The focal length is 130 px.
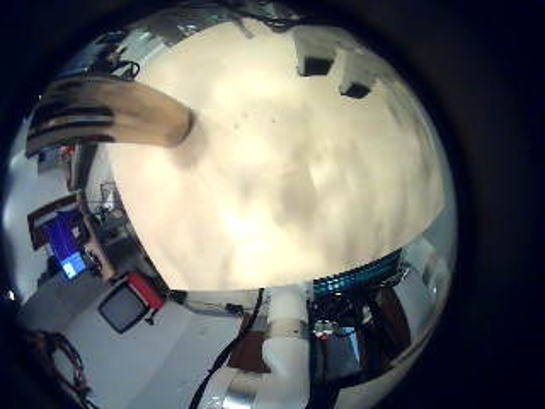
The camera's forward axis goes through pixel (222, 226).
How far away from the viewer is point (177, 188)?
11.21 inches

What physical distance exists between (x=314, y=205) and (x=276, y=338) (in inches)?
10.04

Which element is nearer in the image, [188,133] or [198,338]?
[188,133]

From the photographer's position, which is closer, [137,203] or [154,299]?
[137,203]

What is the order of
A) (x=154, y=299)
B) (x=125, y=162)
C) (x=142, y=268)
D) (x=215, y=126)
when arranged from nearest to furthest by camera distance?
(x=215, y=126) < (x=125, y=162) < (x=154, y=299) < (x=142, y=268)

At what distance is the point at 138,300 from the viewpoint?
1.284 metres

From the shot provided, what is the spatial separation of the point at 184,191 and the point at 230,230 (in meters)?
0.138

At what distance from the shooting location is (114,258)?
162.8cm

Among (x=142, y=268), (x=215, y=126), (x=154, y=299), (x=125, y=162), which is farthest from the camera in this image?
(x=142, y=268)

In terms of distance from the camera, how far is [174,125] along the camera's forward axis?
178 millimetres

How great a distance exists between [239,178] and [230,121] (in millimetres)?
111

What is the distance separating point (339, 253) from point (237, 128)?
0.319m

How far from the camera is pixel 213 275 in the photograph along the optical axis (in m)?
0.344

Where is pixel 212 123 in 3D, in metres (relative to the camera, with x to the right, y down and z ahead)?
(-0.024, -0.203, 0.207)

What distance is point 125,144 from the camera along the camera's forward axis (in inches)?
11.69

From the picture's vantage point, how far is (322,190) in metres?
0.185

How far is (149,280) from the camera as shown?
129.2 centimetres

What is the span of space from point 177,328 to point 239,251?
1.996m

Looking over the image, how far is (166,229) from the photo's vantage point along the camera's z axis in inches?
13.63

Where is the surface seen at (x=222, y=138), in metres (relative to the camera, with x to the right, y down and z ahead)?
(-0.004, -0.167, 0.213)

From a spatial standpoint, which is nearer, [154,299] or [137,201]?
[137,201]

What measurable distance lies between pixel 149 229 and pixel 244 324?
158.3 cm

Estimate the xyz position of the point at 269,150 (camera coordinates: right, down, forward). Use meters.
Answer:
(0.079, -0.132, 0.195)
